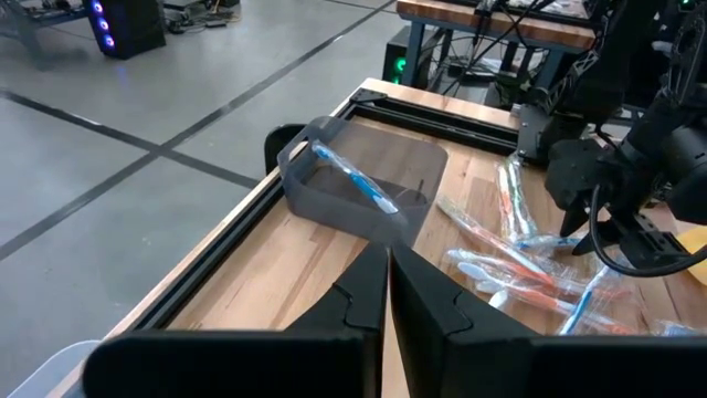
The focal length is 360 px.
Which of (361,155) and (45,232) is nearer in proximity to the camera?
(361,155)

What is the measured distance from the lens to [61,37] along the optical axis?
3131 millimetres

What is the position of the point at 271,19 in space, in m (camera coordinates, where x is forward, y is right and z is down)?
(4.067, -0.966, -2.085)

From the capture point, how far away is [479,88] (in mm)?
2692

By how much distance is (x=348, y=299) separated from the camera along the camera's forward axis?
70 millimetres

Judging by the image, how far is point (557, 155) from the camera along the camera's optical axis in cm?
43.4

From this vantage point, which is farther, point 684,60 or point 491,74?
point 491,74

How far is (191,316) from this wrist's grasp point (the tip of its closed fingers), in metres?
0.318

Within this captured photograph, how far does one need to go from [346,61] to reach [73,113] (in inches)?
84.19

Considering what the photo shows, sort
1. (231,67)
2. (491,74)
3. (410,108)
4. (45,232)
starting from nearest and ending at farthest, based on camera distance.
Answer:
(410,108), (45,232), (491,74), (231,67)

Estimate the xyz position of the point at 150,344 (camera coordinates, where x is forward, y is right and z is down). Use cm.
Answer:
(3.5, -2.0, 1.4)

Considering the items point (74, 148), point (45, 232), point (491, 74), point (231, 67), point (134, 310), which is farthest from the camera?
point (231, 67)

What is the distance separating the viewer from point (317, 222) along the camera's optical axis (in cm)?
47.1

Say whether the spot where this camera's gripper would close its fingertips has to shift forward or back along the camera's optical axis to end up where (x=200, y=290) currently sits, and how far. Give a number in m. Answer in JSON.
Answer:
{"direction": "forward", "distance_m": 0.271}

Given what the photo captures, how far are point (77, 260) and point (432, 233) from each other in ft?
5.143

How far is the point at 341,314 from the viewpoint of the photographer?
0.064 metres

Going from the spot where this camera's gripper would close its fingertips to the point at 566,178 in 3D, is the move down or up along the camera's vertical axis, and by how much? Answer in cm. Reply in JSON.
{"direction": "up", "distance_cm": 4.4}

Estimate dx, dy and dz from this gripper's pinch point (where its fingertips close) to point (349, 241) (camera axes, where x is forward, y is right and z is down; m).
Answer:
(0.343, -0.018, 0.031)

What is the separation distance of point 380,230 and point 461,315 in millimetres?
375

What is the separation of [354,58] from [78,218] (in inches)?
102.59

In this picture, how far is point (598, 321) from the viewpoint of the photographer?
36.8cm

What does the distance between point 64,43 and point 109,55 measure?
19.26 inches

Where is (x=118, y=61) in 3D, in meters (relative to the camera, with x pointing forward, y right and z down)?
(2.899, -1.939, -1.150)

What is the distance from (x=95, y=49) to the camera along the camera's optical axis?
3.027 meters

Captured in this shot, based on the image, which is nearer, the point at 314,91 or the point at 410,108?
the point at 410,108

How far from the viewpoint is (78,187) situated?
1.759 meters

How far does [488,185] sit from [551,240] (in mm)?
140
